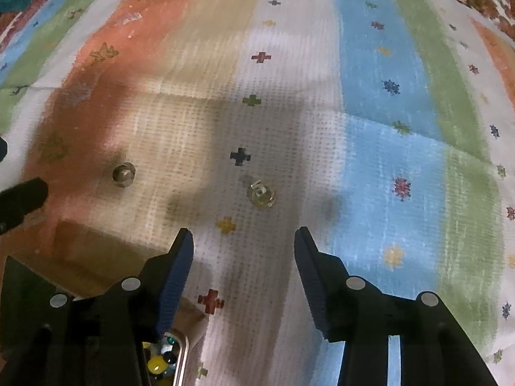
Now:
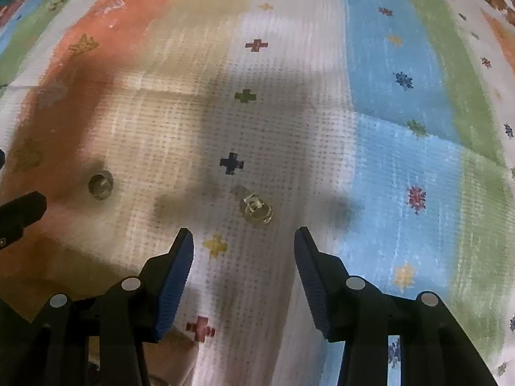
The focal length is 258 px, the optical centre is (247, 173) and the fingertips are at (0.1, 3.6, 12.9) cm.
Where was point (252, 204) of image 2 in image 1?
[258, 189]
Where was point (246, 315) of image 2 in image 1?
[252, 287]
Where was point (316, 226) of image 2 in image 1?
[312, 209]
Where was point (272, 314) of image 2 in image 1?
[275, 285]
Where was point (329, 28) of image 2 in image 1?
[324, 41]
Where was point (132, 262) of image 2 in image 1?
[151, 241]
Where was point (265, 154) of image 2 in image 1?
[268, 148]
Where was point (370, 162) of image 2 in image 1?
[358, 156]
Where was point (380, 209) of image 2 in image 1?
[368, 195]
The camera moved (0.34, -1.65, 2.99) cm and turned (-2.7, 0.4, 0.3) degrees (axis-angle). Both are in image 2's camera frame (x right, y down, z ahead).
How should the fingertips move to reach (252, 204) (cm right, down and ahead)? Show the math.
Match in image 1: (258, 189)
Lens distortion: small
Corrected for the turn = (258, 189) rotated by (2.7, -0.4, -0.3) degrees = (256, 177)
Shift in y = 177 - 204 = -27 px
Pixels from centre = 177 - 173 = 4 px
Depth = (focal length * move down - pixels from centre * move ahead) / shift = (258 * (-1.65) - 4 * 2.99) / (-27) = (-425.7 - 11.96) / (-27) = -437.66 / (-27) = 16.2 cm
Right of the camera = (x - centre x) * depth / focal length = (252 - 247) * 16.2 / 258 = 0.3 cm
Down from the camera = (y - centre y) * depth / focal length = (204 - 173) * 16.2 / 258 = 1.9 cm
From the fingertips = (right, down, depth) - fingertips = (0.3, 1.9, 16.2) - (0.1, 3.6, 12.9) = (0.2, -1.7, 3.3) cm
Between the fingers? no
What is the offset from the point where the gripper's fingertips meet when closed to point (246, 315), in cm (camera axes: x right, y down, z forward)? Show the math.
Match in image 1: (252, 287)
Lens distortion: too large to triangulate
Depth ~ 14.3 cm
Right of the camera ~ -0.1 cm
Down from the camera ~ 8.8 cm
From the fingertips = (right, down, depth) - fingertips = (-0.1, 8.8, 14.3) - (0.1, 3.6, 12.9) = (-0.2, 5.2, 1.4) cm
Between the fingers? no
